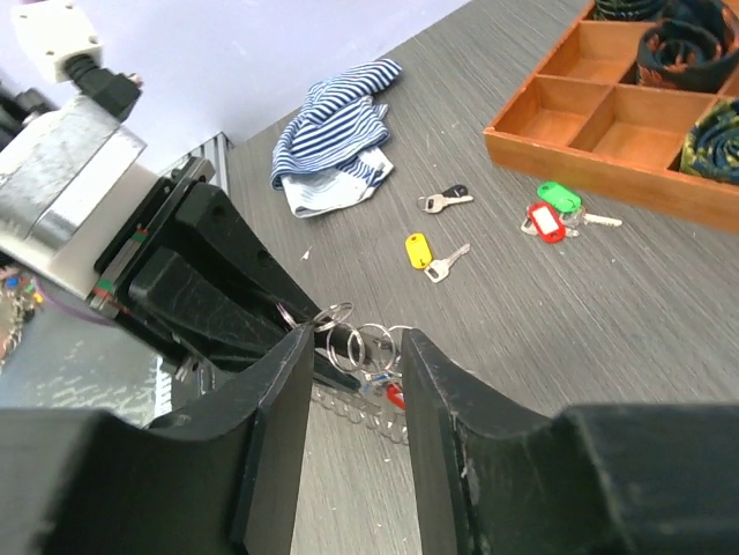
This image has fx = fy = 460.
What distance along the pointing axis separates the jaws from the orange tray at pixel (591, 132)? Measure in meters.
0.306 meters along the approach axis.
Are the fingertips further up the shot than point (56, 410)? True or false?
True.
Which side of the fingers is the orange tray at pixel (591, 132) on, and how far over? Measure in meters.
About 0.222 meters to the right.
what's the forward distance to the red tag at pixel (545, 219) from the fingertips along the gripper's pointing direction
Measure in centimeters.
Estimated 24.3 centimeters.
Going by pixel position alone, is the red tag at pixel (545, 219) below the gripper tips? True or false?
False.
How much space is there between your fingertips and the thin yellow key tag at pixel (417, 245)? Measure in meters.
Distance is 0.348 meters.
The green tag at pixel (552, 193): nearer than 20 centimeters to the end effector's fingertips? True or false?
false
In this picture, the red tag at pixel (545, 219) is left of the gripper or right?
Confirmed: right.
